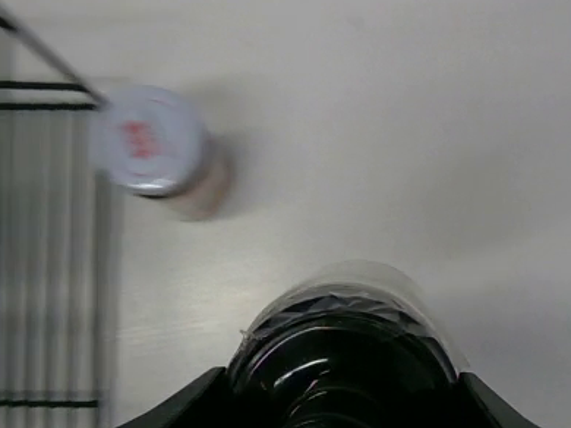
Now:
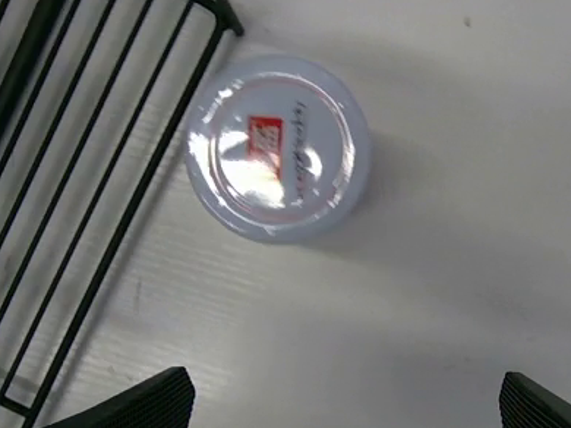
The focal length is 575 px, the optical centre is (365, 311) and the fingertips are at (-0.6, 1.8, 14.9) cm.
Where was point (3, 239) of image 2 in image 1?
[20, 310]
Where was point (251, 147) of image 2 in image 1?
[140, 151]
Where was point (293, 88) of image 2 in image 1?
[146, 106]
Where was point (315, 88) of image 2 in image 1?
[158, 101]
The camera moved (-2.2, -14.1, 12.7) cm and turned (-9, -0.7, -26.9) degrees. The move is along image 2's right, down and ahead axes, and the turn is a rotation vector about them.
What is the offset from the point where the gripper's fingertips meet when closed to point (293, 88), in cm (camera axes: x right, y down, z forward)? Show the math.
Match in image 1: (146, 106)
Lens distortion: small
With the camera's turn undone = (146, 106) rotated by (9, 0.7, 26.9) degrees = (283, -83)
Shift in y = -83 − 88 = -171 px
Pixels from centre = -83 − 311 = -394 px
Depth = (focal length × move down − pixels from centre × move ahead) / shift = (575 × (-14.1) − (-394) × 12.7) / (-171) = (-8107.5 − (-5003.8)) / (-171) = -3103.7 / (-171) = 18.2 cm
Right of the camera = (x − centre x) × depth / focal length = (293 − 365) × 18.2 / 575 = -2.3 cm
Down from the camera = (y − centre y) × depth / focal length = (88 − 311) × 18.2 / 575 = -7.1 cm
Offset = (right, down, depth) − fingertips = (-2.3, -7.1, 18.2) − (-0.6, 1.8, 14.9) = (-1.7, -8.9, 3.3) cm
Between the fingers? no
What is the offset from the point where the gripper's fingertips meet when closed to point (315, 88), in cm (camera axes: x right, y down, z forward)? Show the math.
Match in image 1: (158, 101)
Lens distortion: small
With the camera's turn undone = (158, 101) rotated by (9, 0.7, 26.9) degrees = (297, -83)
Shift in y = -83 − 88 = -171 px
Pixels from centre = -83 − 311 = -394 px
Depth = (focal length × move down − pixels from centre × move ahead) / shift = (575 × (-14.1) − (-394) × 12.7) / (-171) = (-8107.5 − (-5003.8)) / (-171) = -3103.7 / (-171) = 18.2 cm
Right of the camera = (x − centre x) × depth / focal length = (315 − 365) × 18.2 / 575 = -1.6 cm
Down from the camera = (y − centre y) × depth / focal length = (88 − 311) × 18.2 / 575 = -7.1 cm
Offset = (right, down, depth) − fingertips = (-1.6, -7.1, 18.2) − (-0.6, 1.8, 14.9) = (-1.0, -8.9, 3.3) cm
Between the fingers? no
